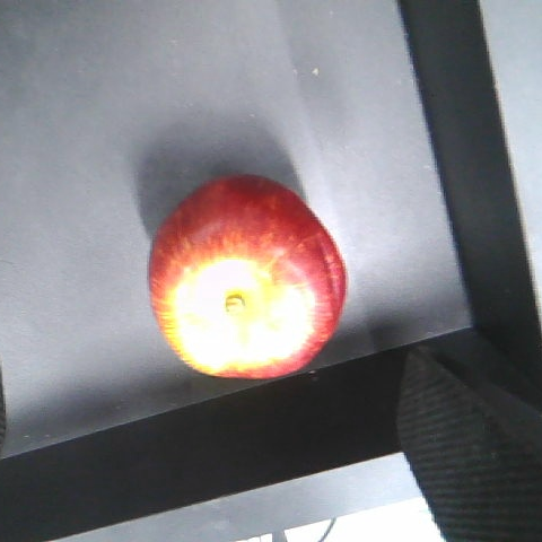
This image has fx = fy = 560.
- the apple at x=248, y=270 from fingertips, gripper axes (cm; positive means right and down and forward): +1.5, -0.1, +6.5
